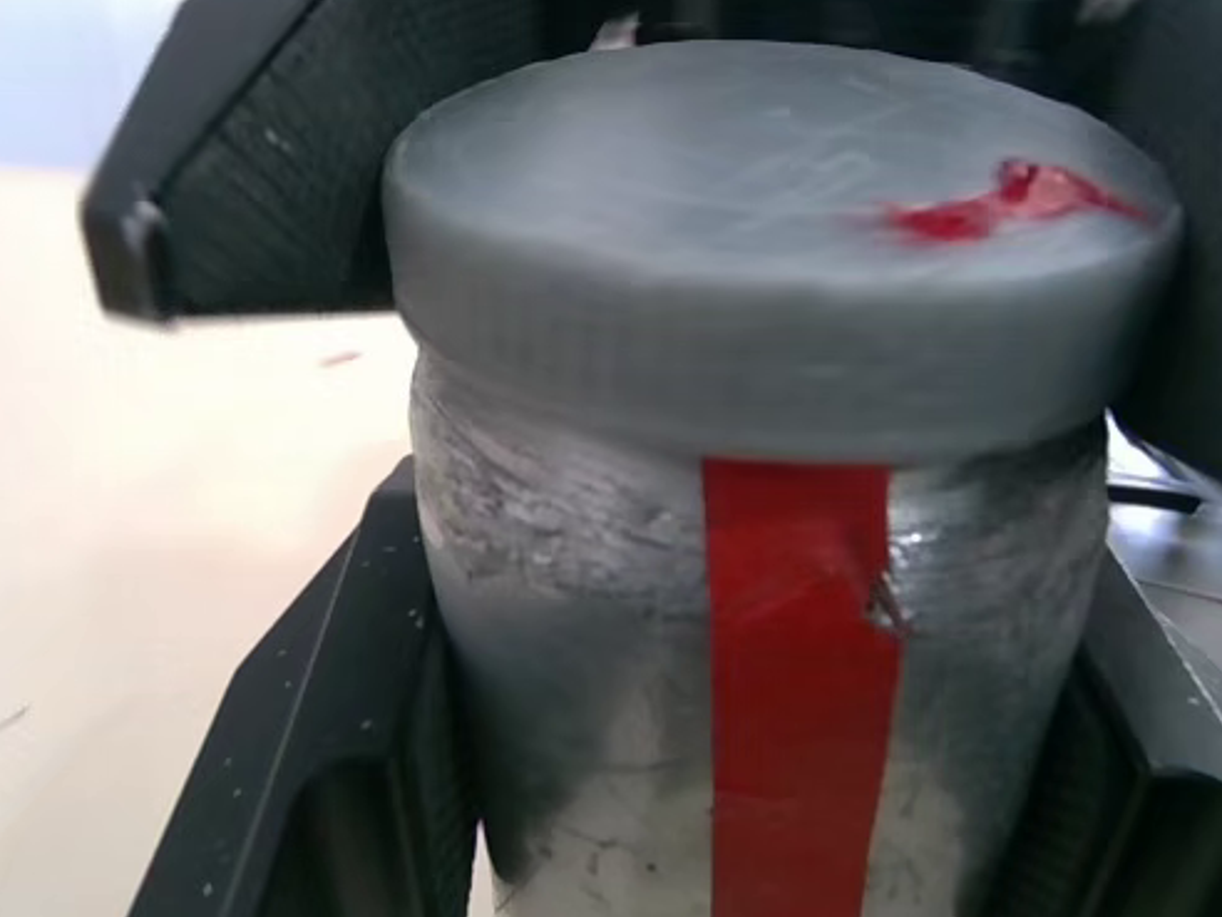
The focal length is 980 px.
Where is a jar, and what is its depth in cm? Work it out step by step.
Location: (768, 776)
Endpoints: (423, 519), (1104, 519)
Size in pixels = 1104 − 423 = 681 px
Real size ≈ 4.3 cm
Distance = focal length × real size / size in pixels = 980 × 4.3 / 681 = 6.2 cm
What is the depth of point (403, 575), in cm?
6.8
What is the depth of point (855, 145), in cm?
6.2
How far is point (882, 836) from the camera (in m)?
0.06
